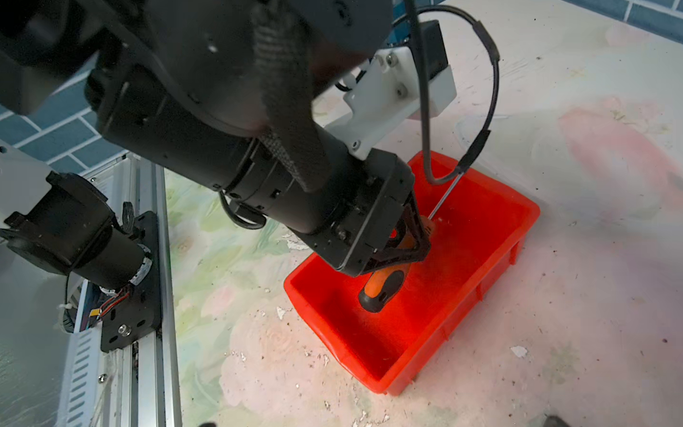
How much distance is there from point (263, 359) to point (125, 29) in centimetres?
28.8

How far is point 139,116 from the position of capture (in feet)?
0.429

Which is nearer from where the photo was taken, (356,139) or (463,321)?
(356,139)

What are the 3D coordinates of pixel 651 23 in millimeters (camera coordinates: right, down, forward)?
(443, -255, 449)

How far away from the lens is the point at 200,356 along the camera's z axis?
351 millimetres

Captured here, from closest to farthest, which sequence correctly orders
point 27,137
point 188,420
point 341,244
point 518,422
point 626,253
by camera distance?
point 341,244, point 518,422, point 626,253, point 188,420, point 27,137

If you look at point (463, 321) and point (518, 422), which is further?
point (463, 321)

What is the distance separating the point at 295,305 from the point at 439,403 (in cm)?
14.2

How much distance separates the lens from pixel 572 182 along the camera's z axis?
0.328m

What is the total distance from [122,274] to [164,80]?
0.387 m

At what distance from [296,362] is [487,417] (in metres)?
0.178

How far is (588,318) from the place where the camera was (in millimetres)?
247

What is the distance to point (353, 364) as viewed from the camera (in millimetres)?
226

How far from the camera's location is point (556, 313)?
10.15 inches

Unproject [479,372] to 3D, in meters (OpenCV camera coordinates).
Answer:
(0.116, 0.125, 0.251)

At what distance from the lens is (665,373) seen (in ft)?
0.683

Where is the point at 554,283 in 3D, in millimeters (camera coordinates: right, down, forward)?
(195, 59, 273)

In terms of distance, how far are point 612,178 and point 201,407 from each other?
47.1 centimetres

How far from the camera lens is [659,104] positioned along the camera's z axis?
35.2 cm

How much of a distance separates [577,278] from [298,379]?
0.892 feet

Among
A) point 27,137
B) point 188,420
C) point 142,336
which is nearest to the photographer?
point 188,420

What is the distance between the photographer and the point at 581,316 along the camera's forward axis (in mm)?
250

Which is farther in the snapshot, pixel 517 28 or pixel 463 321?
pixel 517 28
